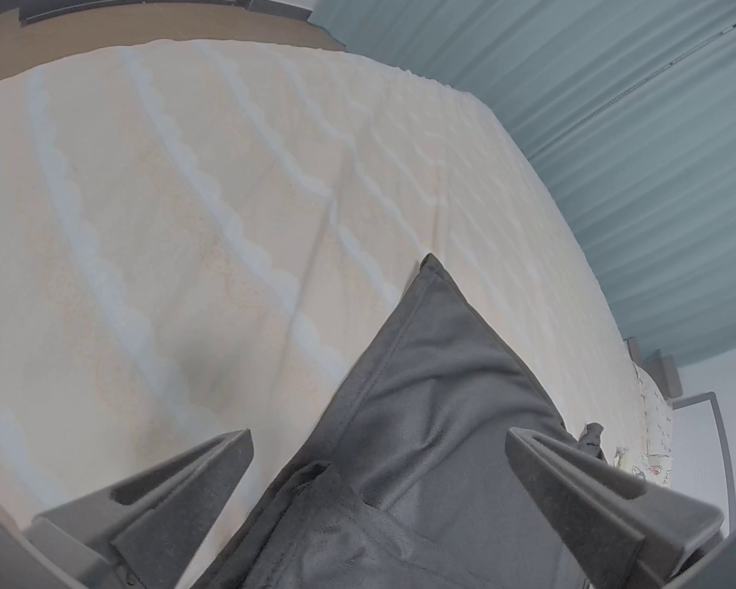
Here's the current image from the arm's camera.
the surface at <425, 48> z distance from camera	1201 millimetres.
camera depth of the surface at <503, 299>	323 millimetres.
distance camera to the surface at <389, 56>	1323 millimetres.
the surface at <503, 299> distance from the surface at <207, 334>	317 millimetres.
distance from camera to the surface at <328, 181>	218 millimetres.
the surface at <207, 334> depth from viewpoint	125 millimetres.
